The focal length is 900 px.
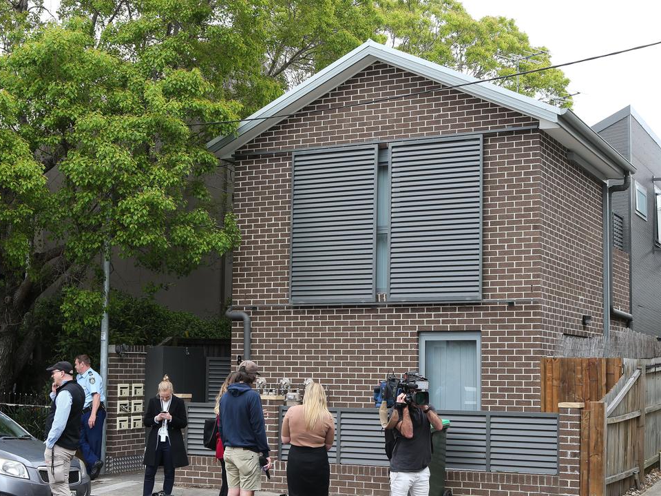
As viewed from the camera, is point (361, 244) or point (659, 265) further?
point (659, 265)

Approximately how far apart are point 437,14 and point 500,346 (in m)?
21.7

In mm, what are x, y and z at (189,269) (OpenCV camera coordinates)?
(-2498, 385, 15990)

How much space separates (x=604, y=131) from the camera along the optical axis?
824 inches

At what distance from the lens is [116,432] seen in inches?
582

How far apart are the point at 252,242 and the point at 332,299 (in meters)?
1.76

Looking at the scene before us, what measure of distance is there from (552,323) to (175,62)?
7.75m

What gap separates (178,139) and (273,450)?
5.19 m

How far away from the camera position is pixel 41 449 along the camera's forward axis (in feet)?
34.9

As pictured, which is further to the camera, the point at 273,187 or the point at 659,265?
the point at 659,265

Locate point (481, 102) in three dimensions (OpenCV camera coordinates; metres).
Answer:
(2.25, -2.17, 13.47)

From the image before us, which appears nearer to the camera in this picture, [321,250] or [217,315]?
[321,250]

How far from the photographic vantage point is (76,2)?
680 inches

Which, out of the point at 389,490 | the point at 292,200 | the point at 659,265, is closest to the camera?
the point at 389,490

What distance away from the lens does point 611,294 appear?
16.9m

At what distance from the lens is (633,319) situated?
18850 mm

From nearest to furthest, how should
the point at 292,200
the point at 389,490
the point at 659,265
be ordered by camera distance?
the point at 389,490 → the point at 292,200 → the point at 659,265

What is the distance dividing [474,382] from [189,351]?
224 inches

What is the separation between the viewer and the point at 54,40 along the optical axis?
14.0 meters

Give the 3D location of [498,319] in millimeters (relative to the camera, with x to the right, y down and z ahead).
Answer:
(2410, 1035, 13011)

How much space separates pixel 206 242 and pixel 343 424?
369 centimetres

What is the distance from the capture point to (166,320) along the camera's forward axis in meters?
18.1

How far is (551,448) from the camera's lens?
11.3 m
